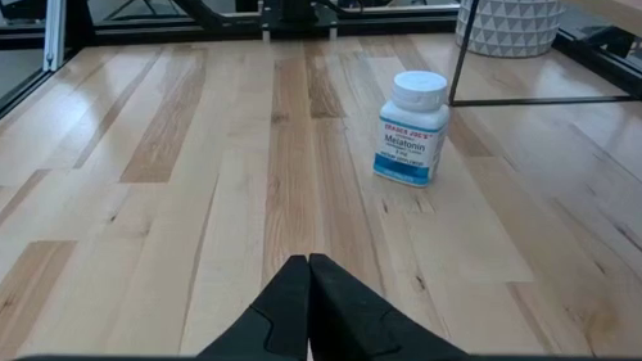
Looking at the white bottle at (x=415, y=111), how wide is it? In centimeters, please. Leave out the unit.
=> 4.9
The white bottle at (x=415, y=111) length? In centimeters, please. Leave out the unit.
=> 8.9
Of the white bottle at (x=415, y=111) and the white patterned plant pot at (x=518, y=14), which lies nearer to the camera?
=> white bottle
